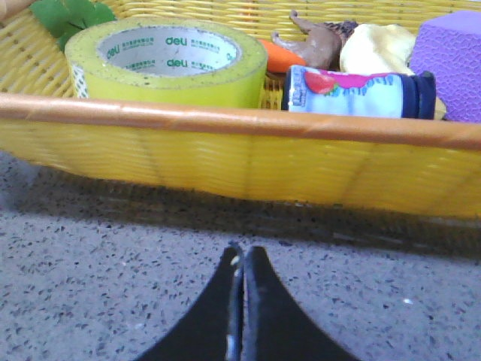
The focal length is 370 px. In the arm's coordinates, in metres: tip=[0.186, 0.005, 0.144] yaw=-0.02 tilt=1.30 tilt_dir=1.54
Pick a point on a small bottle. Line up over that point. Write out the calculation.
Small bottle: at (357, 92)
Spot straight below the gripper: (242, 337)
Offset right in the picture: about 0.063 m
Offset up in the picture: about 0.109 m
Picture right, in the arm's axes = (cos(yaw), sin(yaw)) = (cos(-0.02), sin(-0.02)) = (1.000, -0.020)
Picture up, in the arm's axes = (-sin(yaw), cos(yaw)) = (0.020, 1.000)
Move = offset right * picture right + offset up * picture up = 0.063 * (1.000, -0.020) + 0.109 * (0.020, 1.000) = (0.065, 0.108) m
Target = tip + move = (0.186, 0.005) + (0.065, 0.108) = (0.251, 0.113) m
Distance to move = sqrt(0.065^2 + 0.108^2) = 0.126 m
Lined up before the move (within 0.02 m)? 0.126 >= 0.02, so no
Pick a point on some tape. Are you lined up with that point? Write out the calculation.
Tape: at (169, 63)
Spot straight below the gripper: (242, 337)
Offset right in the picture: about -0.049 m
Offset up in the picture: about 0.177 m
Picture right, in the arm's axes = (cos(yaw), sin(yaw)) = (cos(-0.02), sin(-0.02)) = (1.000, -0.020)
Picture up, in the arm's axes = (-sin(yaw), cos(yaw)) = (0.020, 1.000)
Move = offset right * picture right + offset up * picture up = -0.049 * (1.000, -0.020) + 0.177 * (0.020, 1.000) = (-0.045, 0.178) m
Target = tip + move = (0.186, 0.005) + (-0.045, 0.178) = (0.141, 0.183) m
Distance to move = sqrt((-0.045)^2 + 0.178^2) = 0.184 m
Lined up (within 0.02 m)? 0.184 >= 0.02, so no
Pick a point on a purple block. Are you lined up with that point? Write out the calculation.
Purple block: at (451, 63)
Spot straight below the gripper: (242, 337)
Offset right in the picture: about 0.140 m
Offset up in the picture: about 0.163 m
Picture right, in the arm's axes = (cos(yaw), sin(yaw)) = (cos(-0.02), sin(-0.02)) = (1.000, -0.020)
Picture up, in the arm's axes = (-sin(yaw), cos(yaw)) = (0.020, 1.000)
Move = offset right * picture right + offset up * picture up = 0.140 * (1.000, -0.020) + 0.163 * (0.020, 1.000) = (0.143, 0.160) m
Target = tip + move = (0.186, 0.005) + (0.143, 0.160) = (0.329, 0.165) m
Distance to move = sqrt(0.143^2 + 0.160^2) = 0.215 m
Lined up (within 0.02 m)? 0.215 >= 0.02, so no
